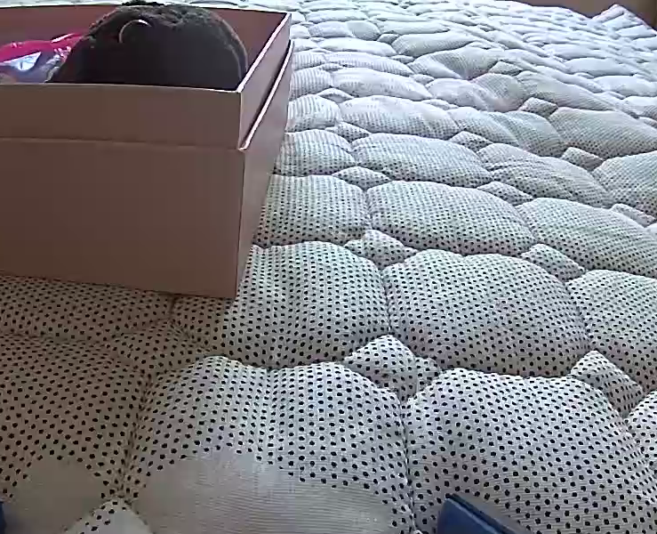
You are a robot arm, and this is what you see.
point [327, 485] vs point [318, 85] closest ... point [327, 485]
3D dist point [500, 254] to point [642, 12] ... 83.1 inches
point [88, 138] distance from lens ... 7.2 inches
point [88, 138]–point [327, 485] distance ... 4.7 inches
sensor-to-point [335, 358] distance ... 7.6 inches
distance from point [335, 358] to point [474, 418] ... 1.8 inches
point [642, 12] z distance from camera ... 75.5 inches
